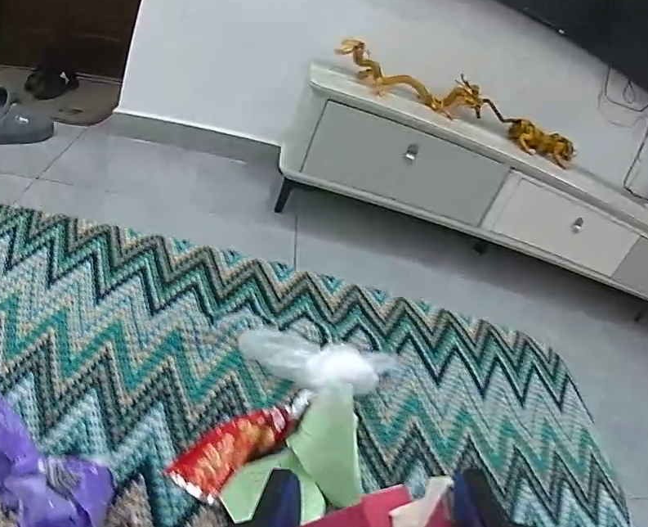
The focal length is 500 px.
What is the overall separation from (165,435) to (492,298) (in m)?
1.401

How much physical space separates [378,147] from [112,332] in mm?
1189

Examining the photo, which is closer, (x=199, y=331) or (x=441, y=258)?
(x=199, y=331)

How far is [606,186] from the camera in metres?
1.698

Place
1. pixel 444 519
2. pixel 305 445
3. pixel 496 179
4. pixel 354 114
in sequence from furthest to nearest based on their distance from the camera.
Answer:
1. pixel 496 179
2. pixel 354 114
3. pixel 305 445
4. pixel 444 519

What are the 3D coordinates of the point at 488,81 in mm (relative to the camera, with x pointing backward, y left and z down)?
(-1551, -527, -629)

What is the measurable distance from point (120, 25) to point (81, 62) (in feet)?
0.829

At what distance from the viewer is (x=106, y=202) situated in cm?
130.3

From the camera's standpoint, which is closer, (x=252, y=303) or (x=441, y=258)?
(x=252, y=303)

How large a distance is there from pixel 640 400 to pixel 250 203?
1390 mm

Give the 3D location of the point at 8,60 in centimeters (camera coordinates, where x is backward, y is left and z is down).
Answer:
(-193.8, 152.5, -103.9)

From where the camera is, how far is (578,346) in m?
1.474

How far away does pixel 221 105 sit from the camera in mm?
1614

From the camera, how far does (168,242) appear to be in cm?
41.1

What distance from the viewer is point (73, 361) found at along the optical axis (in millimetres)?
286

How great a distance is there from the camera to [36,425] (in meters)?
0.242

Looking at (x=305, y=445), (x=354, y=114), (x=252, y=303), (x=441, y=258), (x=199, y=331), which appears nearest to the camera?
(x=305, y=445)

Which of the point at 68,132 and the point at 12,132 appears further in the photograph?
the point at 68,132

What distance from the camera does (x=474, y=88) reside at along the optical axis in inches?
58.08

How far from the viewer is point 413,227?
1731 mm

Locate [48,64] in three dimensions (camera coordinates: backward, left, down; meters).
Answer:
(-1.840, 1.205, -0.912)

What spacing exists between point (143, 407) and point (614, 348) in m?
1.721

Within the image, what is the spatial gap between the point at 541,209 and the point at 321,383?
143.1 cm
